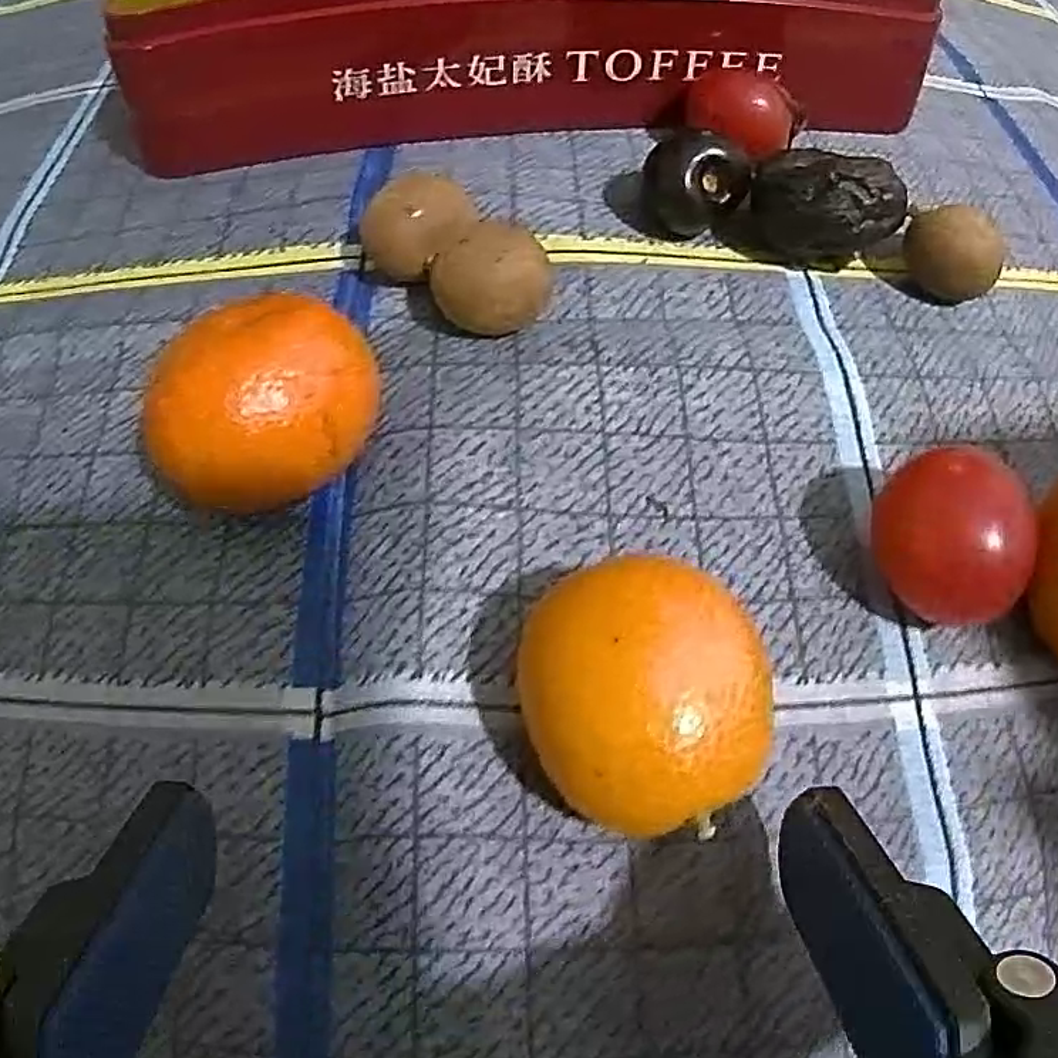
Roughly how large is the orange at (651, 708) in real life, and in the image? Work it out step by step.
Real size: about 3.8 cm
Edges: (602, 561), (689, 820)
Size in pixels = sqrt((689 - 602)^2 + (820 - 561)^2) = 273 px
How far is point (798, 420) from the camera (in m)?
0.169
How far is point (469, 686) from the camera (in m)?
0.141
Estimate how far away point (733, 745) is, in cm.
11.1
